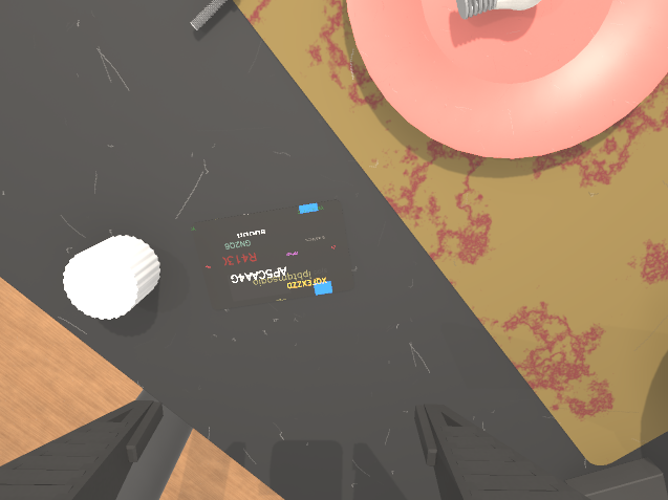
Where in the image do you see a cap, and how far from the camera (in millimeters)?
[111,277], 225 millimeters

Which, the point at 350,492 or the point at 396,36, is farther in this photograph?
the point at 350,492

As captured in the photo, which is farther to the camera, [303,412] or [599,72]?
[303,412]

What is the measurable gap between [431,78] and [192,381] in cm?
22.5

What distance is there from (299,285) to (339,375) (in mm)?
65

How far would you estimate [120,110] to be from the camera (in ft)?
0.760

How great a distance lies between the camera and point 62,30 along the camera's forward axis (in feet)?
0.726

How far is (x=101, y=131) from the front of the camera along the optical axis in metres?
0.235

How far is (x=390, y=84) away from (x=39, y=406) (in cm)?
148.1

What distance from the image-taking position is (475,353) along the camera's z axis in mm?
269

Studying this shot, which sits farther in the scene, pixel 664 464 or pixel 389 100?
pixel 664 464

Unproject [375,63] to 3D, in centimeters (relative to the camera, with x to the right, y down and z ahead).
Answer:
(2.0, -8.9, 21.0)

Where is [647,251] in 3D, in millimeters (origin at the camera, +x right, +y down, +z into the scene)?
(178, 1, 249)

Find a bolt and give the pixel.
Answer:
(207, 13)

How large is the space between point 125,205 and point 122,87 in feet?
0.206

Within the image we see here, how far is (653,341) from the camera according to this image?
0.265 m

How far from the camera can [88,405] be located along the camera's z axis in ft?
4.168

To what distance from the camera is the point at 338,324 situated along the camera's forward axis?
265mm

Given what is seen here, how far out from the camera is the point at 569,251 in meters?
0.250
